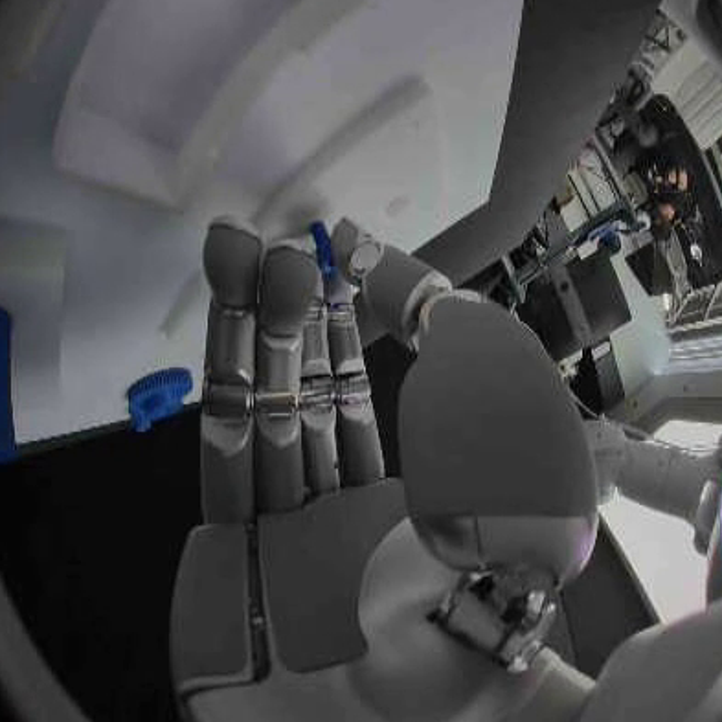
point [432, 100] depth (cm): 7.7
range to point [179, 439] (cm): 30.0
point [506, 83] camera range (cm): 7.8
point [175, 329] distance from lens (cm): 12.5
relative depth point [592, 327] wrt point [480, 79] (cm): 71.6
